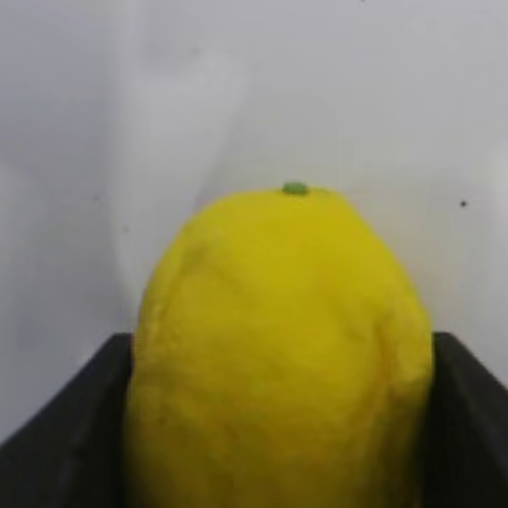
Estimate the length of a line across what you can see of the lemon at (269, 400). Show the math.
Actual size ~ 4.1 cm
Opposite edges: (129, 387), (423, 416)
Size in pixels = sqrt((423 - 129)**2 + (416 - 387)**2) = 295 px
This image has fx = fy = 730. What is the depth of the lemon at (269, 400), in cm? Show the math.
Depth = focal length * actual size / size in pixels = 730 * 4.1 / 295 = 10.1 cm
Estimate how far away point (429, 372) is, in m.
0.10
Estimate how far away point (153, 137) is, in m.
0.14
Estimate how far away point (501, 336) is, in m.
0.13
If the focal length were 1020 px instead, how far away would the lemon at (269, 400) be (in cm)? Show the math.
Depth = focal length * actual size / size in pixels = 1020 * 4.1 / 295 = 14.2 cm
